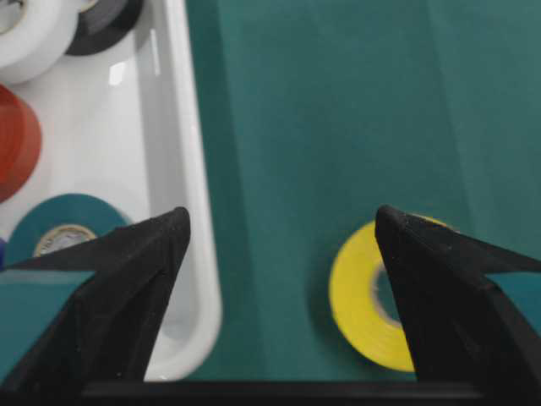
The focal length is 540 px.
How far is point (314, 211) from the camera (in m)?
0.29
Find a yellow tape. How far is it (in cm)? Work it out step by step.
Location: (355, 295)
Opposite edges: (346, 241), (379, 364)
Apparent span = √((379 - 346)² + (364 - 241)²) = 127 px
Actual span ≈ 5.9 cm
Depth = focal length · actual span / apparent span = 540 · 5.9 / 127 = 25.1 cm
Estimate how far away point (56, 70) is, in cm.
32.9
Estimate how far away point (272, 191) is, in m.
0.29
